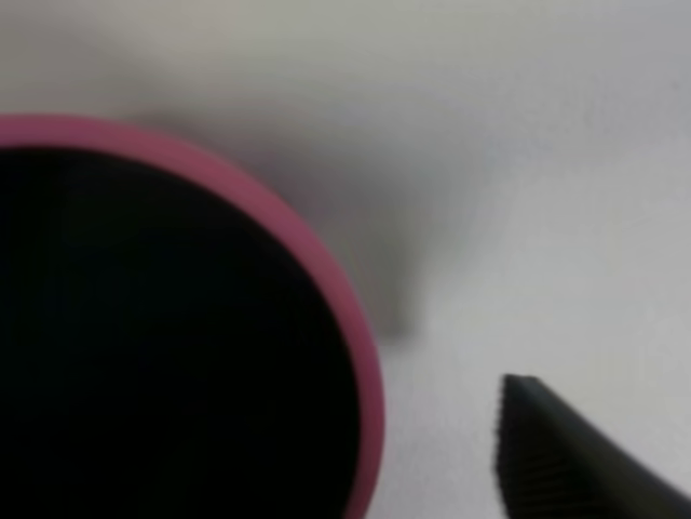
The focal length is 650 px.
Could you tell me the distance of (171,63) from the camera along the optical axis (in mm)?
135

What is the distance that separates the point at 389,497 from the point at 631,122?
10.6 centimetres

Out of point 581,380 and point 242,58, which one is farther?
point 581,380

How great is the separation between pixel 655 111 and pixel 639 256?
34mm

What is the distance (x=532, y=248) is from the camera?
0.502ft

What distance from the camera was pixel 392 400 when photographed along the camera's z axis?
0.157 metres

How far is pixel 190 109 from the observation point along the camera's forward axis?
0.450ft

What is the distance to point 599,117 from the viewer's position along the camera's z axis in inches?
5.83

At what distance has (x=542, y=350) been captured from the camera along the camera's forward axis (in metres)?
0.159

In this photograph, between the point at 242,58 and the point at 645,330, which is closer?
the point at 242,58

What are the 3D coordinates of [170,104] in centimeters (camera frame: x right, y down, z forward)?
(-3.6, -3.3, 13.6)

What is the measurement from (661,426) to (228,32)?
141mm

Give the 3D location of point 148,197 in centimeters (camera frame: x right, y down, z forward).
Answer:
(-4.1, -1.4, 13.9)

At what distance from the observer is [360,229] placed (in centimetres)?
14.7

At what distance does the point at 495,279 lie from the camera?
0.504ft

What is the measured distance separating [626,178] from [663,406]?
59 mm

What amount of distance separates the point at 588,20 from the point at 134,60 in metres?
0.097

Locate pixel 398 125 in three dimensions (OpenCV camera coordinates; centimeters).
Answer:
(1.2, -3.0, 14.3)

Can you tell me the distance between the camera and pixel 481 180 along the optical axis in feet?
0.486

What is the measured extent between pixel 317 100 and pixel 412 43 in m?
0.023
